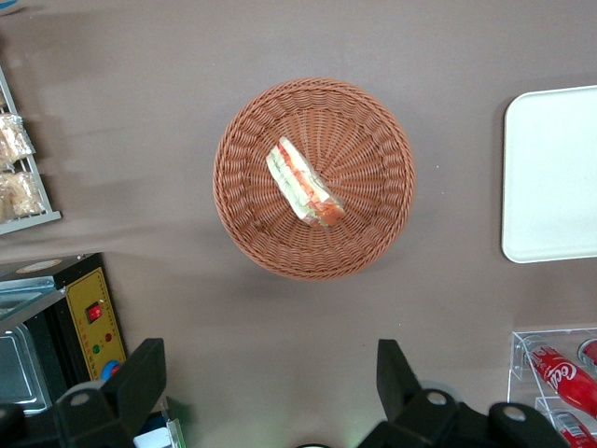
Using depth, how far is the basket @ <373, 234> from the point at <46, 231>?
Answer:
About 21.7 in
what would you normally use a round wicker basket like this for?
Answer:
it's normally used for holding or serving food like bread or fruit.
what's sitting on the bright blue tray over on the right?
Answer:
nothing, and the tray is white
Estimate how far the point at <227, 296> lies from the sandwich @ <304, 182> in the physical scene.
Answer:
About 10.7 in
Which one's further back, the sandwich @ <304, 182> or the basket @ <373, 234>?
Answer:
The basket
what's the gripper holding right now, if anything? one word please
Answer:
nothing
